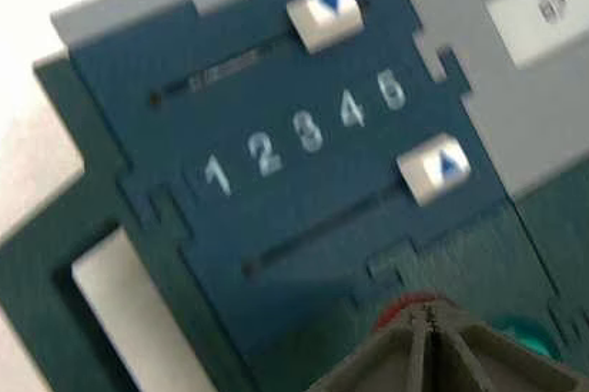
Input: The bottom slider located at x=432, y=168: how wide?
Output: 21 mm
